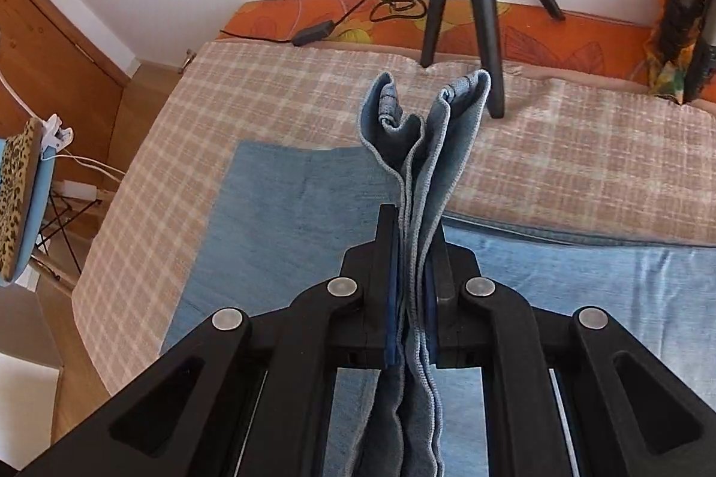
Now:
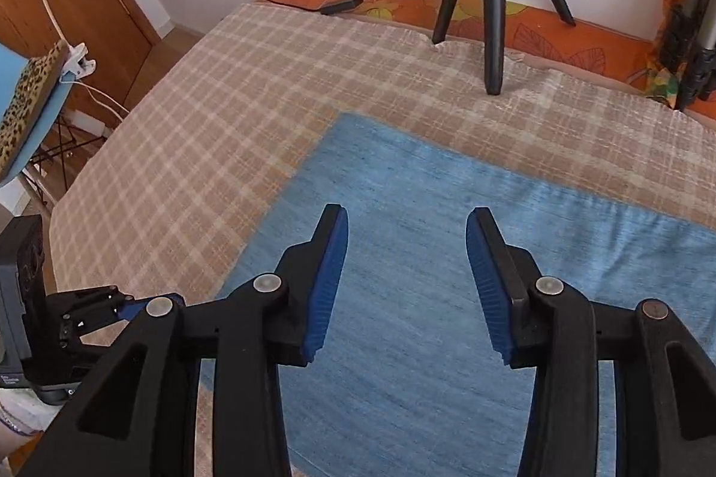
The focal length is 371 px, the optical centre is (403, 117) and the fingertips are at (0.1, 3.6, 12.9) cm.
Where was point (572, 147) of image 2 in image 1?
[588, 164]
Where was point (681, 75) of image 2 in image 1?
[686, 69]
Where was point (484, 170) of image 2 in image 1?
[506, 206]
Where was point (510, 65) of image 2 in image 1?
[509, 80]
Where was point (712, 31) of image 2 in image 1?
out of view
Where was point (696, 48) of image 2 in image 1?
[702, 46]
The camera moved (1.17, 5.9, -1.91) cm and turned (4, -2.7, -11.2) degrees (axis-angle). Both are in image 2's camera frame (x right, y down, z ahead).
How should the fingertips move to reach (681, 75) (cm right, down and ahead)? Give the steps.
Match in image 1: (686, 69)
Lens distortion: too large to triangulate
Depth ~ 24.2 cm
Right of the camera ~ 23.0 cm
Down from the camera ~ -3.5 cm
From the fingertips = (right, down, depth) - fingertips = (23.0, -3.5, 24.2) - (0.1, 3.6, 12.9) = (22.9, -7.1, 11.3) cm
Between the fingers? no
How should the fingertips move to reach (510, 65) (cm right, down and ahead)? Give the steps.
Match in image 1: (509, 80)
Lens distortion: small
With the camera's turn undone = (509, 80) rotated by (-4, 2.7, 11.2) degrees = (531, 129)
Disparity in y = 129 - 65 = 64 px
Pixels from centre = 129 - 117 = 12 px
Depth = (focal length * move down - pixels from centre * move ahead) / disparity = (371 * 5.9 - 12 * (-1.91)) / 64 = (2188.9 - (-22.92)) / 64 = 2211.82 / 64 = 34.6 cm
Right of the camera ~ 10.3 cm
Down from the camera ~ -5.1 cm
From the fingertips = (right, down, depth) - fingertips = (10.3, -5.1, 34.6) - (0.1, 3.6, 12.9) = (10.2, -8.7, 21.7) cm
Between the fingers? no
